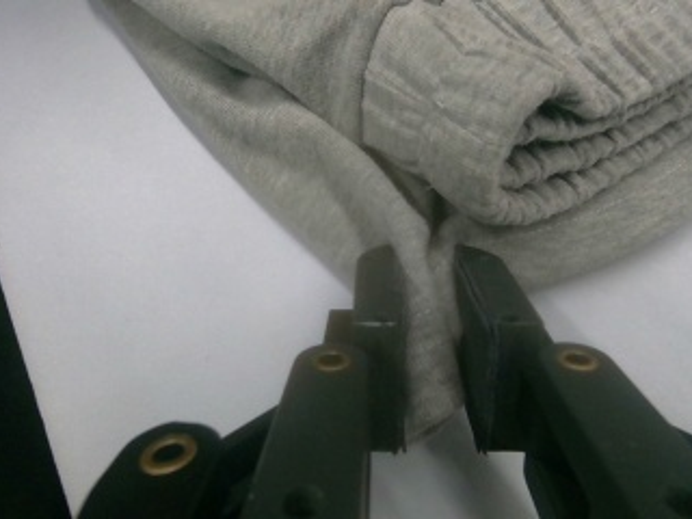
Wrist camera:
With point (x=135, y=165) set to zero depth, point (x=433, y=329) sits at -9 cm.
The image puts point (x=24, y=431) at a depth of 15 cm.
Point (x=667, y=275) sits 12 cm from the camera.
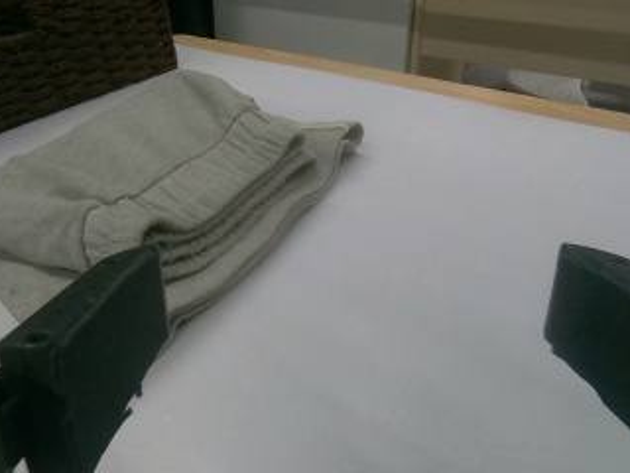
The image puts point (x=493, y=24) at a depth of 131 cm.
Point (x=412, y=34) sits 144 cm from the camera.
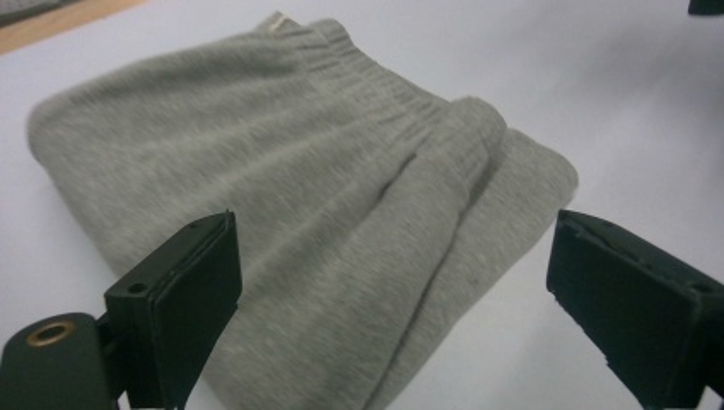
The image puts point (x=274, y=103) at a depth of 20 cm.
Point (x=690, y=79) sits 27 cm from the camera.
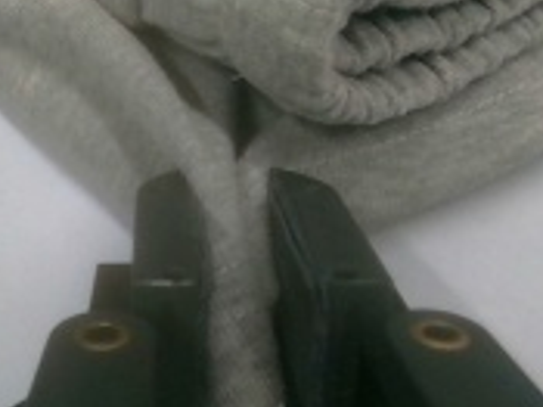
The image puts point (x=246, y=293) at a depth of 9 cm.
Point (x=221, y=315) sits 9 cm from the camera.
